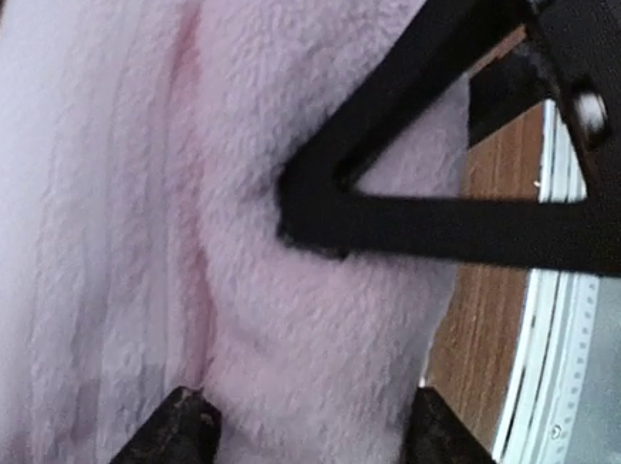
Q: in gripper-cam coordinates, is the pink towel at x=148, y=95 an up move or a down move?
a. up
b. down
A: a.
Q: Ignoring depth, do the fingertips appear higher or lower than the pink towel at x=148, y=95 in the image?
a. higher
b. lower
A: b.
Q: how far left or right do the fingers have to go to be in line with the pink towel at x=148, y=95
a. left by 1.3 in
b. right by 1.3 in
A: a.
